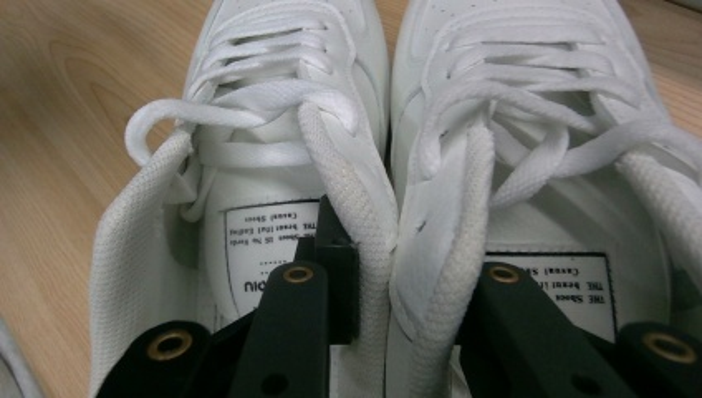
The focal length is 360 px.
The point at (x=442, y=214) and the point at (x=340, y=287): distance (millimetres)? Tell me briefly.
=> ~28 millimeters
How far is the point at (x=538, y=173) from where the picture was taken (millimetres)? Tell me briefly.
=> It's roughly 91 millimeters from the lens.
In this image, is the point at (x=442, y=214) over 50 millimeters away from the camera?
=> Yes.
quick q: the point at (x=204, y=146) farther from cam than the point at (x=499, y=377)?
=> Yes.
200 millimeters: is the point at (x=346, y=108) farther than that from the camera?
=> No.
In this picture, how far from the camera is the point at (x=384, y=309) (millimetres)? Tell me briefly.
=> I'd estimate 85 millimeters.
Camera-to-point at (x=340, y=287) range (millimetres)? Tell me briefly.
=> About 80 millimeters.
Judging from the image, how far is the point at (x=346, y=108) from the point at (x=499, y=377) (millimetres)? Tell me briefly.
=> Estimated: 71 millimeters.
